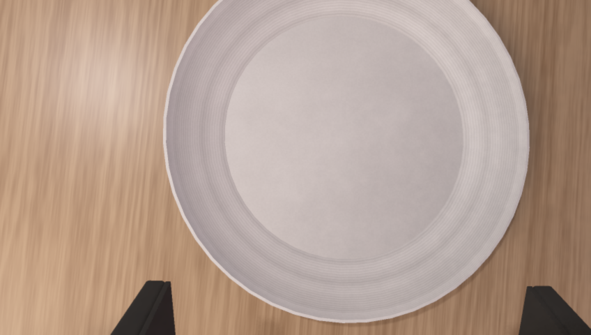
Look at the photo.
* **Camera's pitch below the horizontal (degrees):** 83°
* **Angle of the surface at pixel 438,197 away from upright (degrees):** 90°
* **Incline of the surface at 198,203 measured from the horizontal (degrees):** 30°
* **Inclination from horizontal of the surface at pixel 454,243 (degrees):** 28°
